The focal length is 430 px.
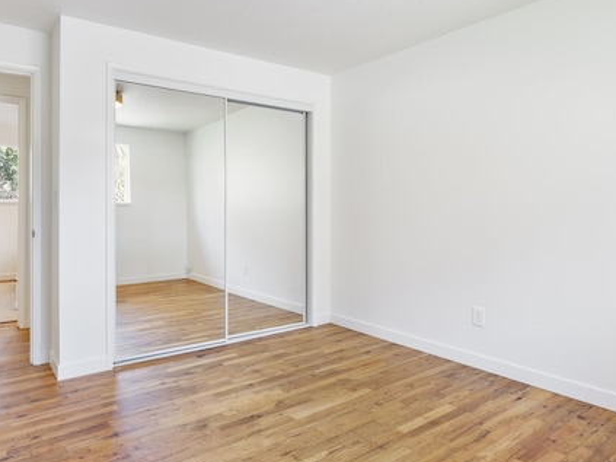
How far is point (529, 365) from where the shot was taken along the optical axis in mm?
3020

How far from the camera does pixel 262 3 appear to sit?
2621mm

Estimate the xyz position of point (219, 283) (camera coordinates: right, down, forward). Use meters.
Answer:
(-0.79, 0.46, 3.74)

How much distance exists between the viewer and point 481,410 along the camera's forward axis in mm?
2610

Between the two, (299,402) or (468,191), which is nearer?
(299,402)

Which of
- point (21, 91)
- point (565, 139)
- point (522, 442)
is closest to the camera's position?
point (522, 442)

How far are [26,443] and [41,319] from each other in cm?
120

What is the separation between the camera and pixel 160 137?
3375 mm

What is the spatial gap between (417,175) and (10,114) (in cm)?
546

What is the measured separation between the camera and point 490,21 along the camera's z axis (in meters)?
3.07

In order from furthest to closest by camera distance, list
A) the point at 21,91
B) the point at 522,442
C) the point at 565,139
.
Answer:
the point at 21,91 → the point at 565,139 → the point at 522,442

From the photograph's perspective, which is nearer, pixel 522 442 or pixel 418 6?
pixel 522 442

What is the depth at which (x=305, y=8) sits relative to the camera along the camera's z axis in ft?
8.90

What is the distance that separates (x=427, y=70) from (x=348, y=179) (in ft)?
3.76

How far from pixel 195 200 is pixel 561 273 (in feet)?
8.68

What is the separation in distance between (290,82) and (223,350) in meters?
2.44

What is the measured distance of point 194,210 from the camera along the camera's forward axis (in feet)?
11.8

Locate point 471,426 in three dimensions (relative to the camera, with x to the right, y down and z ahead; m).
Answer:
(0.83, 1.01, 2.41)

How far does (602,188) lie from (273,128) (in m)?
2.47

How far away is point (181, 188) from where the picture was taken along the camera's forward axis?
353cm

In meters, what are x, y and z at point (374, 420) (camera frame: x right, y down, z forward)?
(0.34, 1.00, 2.41)

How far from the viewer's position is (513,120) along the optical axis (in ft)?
9.85
